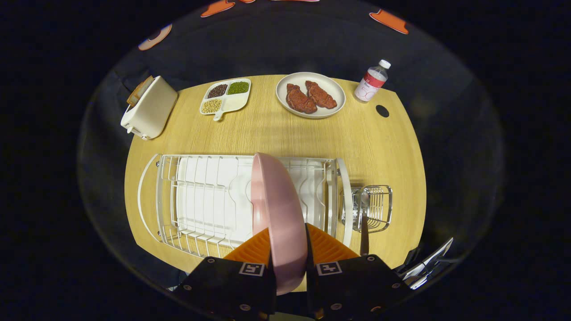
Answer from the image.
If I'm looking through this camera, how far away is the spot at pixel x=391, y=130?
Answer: 14.3 inches
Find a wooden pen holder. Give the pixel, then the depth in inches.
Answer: Wooden pen holder not found
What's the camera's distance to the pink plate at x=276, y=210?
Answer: 3.7 inches
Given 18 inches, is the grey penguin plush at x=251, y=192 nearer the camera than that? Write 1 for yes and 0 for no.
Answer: Not in view
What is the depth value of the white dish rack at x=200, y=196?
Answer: 11.5 inches
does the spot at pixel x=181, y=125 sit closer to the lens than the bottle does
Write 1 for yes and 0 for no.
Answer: 0
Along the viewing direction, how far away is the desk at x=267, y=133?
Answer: 13.8 inches
